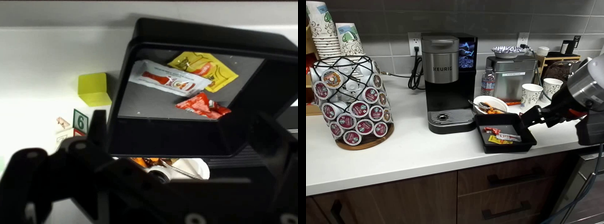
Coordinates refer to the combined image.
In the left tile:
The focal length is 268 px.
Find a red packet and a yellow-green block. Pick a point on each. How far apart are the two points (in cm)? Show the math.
Red packet: pixel (200, 104), depth ≈ 29.6 cm
Yellow-green block: pixel (93, 87), depth ≈ 28.1 cm
Gap across the image ≈ 11.8 cm
Depth gap = 29.6 - 28.1 = 1.5 cm
Distance = √(gap across the image² + depth gap²) = √(11.8² + 1.5²) = 11.9 cm
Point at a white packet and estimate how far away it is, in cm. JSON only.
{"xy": [163, 78], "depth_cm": 25.5}
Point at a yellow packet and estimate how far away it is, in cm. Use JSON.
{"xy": [220, 74], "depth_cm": 26.4}
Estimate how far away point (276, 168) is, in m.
0.131
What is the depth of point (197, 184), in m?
0.095
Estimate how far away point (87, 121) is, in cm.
34.9
